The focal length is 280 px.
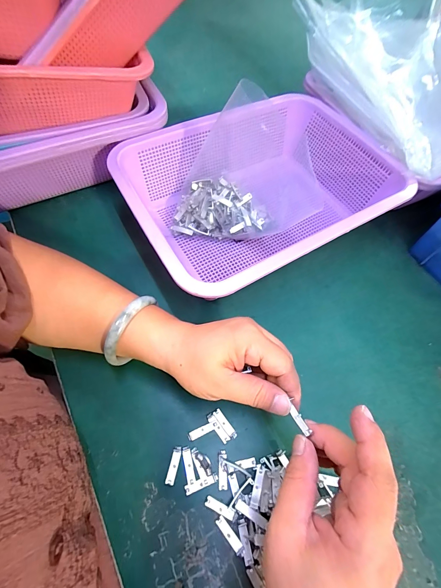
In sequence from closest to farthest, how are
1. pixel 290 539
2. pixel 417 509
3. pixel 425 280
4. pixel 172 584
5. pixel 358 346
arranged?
pixel 290 539 < pixel 172 584 < pixel 417 509 < pixel 358 346 < pixel 425 280

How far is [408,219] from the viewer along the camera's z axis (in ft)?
1.361

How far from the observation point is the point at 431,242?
0.345 meters

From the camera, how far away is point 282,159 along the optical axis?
0.442 metres

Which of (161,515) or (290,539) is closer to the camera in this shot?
(290,539)

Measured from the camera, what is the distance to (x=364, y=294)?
0.346m

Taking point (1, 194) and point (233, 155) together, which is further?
point (233, 155)

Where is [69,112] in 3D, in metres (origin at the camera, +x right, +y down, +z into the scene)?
(-0.166, -0.200, 0.312)

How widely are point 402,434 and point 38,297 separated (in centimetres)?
35.7

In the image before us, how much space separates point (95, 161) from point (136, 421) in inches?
12.02

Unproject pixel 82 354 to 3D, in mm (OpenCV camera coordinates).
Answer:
(-136, 60, 279)

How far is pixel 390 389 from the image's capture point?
29.2cm

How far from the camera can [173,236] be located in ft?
1.178

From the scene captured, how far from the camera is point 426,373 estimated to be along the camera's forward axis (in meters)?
0.302

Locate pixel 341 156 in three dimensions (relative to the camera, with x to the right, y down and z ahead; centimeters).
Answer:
(16.7, -19.0, 38.9)

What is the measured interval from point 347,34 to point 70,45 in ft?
1.258

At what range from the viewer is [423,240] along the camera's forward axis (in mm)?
354

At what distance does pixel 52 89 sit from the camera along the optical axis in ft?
0.903

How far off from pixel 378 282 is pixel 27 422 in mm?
378

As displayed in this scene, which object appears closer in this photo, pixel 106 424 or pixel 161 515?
pixel 161 515

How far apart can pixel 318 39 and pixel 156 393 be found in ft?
1.693

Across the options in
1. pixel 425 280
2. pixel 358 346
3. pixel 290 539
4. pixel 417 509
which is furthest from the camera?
pixel 425 280

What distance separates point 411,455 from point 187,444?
0.208 metres
